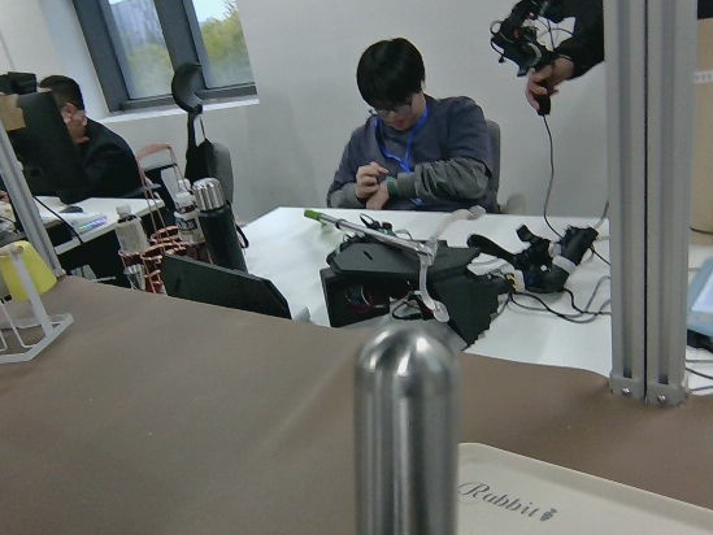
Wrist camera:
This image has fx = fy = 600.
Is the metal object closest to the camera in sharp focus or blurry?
Blurry
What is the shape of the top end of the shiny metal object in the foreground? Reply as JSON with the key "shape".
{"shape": "rounded dome"}
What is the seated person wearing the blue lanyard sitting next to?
A white table
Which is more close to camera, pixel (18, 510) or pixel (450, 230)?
Pixel (18, 510)
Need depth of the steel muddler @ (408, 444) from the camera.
11.0 cm
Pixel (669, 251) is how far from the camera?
53.1 cm
